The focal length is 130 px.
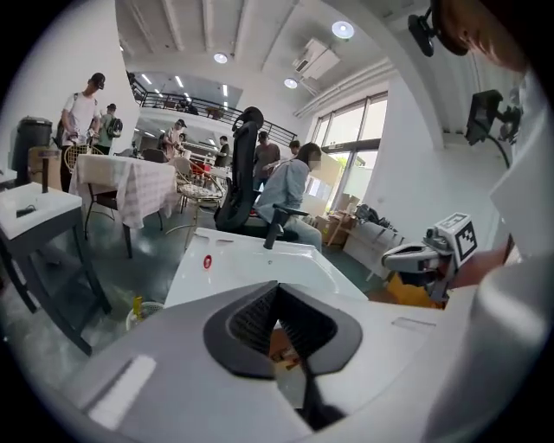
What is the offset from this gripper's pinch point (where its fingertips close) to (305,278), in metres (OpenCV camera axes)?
(0.096, 0.157, 0.342)

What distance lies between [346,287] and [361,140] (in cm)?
418.2

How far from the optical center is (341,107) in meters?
3.865

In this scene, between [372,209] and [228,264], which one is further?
[372,209]

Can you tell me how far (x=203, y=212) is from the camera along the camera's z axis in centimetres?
210.3

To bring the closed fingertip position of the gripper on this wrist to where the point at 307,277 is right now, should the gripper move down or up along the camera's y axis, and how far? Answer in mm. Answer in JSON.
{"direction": "down", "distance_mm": 159}

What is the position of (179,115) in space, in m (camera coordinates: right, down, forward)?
(-4.088, -4.453, 3.853)

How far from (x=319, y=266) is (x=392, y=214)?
245.3 cm

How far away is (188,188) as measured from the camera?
1.122 metres

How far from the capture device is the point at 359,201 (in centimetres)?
276.9

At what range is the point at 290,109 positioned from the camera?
553.3 cm

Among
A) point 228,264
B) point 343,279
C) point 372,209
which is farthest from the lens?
point 372,209

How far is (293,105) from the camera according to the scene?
17.977ft

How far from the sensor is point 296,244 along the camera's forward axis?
2.299ft

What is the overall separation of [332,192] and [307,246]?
3373 millimetres

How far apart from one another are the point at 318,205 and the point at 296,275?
3.285 m

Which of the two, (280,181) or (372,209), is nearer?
(280,181)

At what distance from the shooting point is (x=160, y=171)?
79.3cm

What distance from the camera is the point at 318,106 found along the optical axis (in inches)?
180.17

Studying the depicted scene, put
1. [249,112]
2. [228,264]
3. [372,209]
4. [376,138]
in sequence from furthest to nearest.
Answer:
1. [376,138]
2. [372,209]
3. [249,112]
4. [228,264]

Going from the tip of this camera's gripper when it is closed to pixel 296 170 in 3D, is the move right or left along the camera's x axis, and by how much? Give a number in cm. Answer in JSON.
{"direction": "right", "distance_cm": 12.9}

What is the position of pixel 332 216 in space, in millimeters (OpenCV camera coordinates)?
(1153, -85, 2569)

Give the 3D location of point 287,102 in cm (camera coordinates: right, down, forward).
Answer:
(56.8, -606.1, 533.6)

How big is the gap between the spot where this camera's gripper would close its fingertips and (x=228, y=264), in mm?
327

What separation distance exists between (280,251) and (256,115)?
2.580ft

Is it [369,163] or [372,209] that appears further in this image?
[369,163]

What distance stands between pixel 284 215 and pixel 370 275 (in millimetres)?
1808
